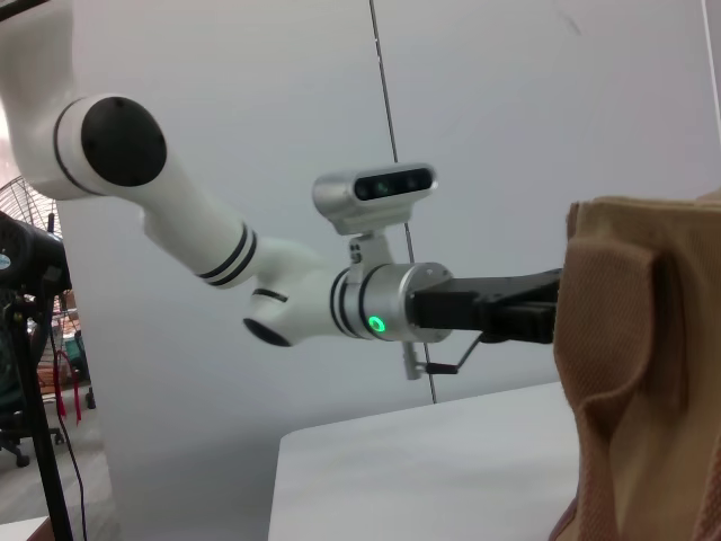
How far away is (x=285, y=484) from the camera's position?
66.5 centimetres

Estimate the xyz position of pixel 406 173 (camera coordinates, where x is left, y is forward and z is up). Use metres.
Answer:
(-0.028, 0.502, 0.073)

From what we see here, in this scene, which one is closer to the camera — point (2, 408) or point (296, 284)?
point (296, 284)

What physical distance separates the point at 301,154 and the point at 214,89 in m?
0.129

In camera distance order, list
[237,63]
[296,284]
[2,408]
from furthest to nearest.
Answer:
[2,408] → [237,63] → [296,284]

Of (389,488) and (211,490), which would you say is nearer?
(389,488)

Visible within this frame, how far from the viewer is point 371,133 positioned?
844mm

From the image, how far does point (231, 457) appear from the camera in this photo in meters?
0.840

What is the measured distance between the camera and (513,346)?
862 mm

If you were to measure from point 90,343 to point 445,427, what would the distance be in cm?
43.3

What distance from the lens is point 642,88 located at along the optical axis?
2.803 ft

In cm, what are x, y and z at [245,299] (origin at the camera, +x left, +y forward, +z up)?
(15.0, 83.2, -3.3)

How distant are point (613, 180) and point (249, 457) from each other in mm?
566

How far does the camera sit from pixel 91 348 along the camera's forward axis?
0.826 meters

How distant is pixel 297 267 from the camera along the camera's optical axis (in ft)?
1.891

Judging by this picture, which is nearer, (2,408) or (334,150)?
(334,150)

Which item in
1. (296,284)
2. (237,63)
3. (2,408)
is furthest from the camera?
(2,408)

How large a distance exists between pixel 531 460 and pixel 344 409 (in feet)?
0.952

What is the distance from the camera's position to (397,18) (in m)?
0.841

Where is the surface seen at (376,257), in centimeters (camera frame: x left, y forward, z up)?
(-0.7, 52.9, 1.1)

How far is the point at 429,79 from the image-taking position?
845mm

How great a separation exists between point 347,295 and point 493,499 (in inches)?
7.98

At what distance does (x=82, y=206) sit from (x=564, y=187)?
1.929 ft
